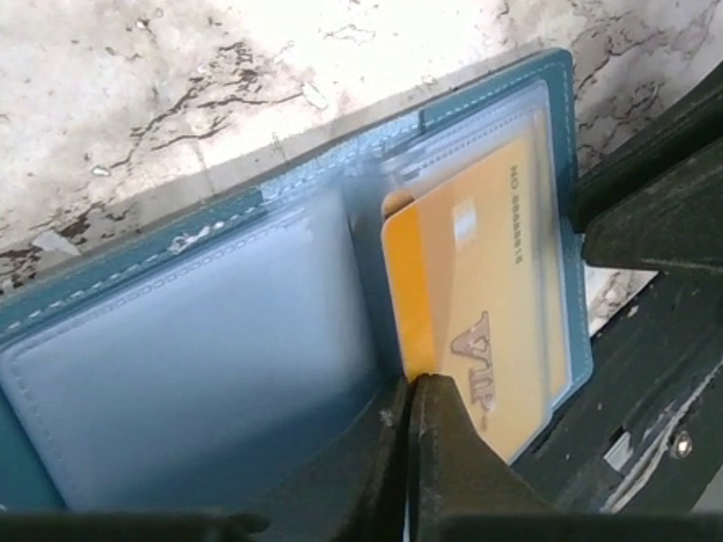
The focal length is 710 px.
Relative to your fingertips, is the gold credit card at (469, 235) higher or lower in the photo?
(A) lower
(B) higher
(B) higher
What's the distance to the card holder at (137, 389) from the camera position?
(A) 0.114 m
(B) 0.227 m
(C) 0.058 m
(A) 0.114 m
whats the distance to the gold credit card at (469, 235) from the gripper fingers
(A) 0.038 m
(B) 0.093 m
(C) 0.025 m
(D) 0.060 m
(A) 0.038 m
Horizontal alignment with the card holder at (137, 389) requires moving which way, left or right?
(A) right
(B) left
(B) left
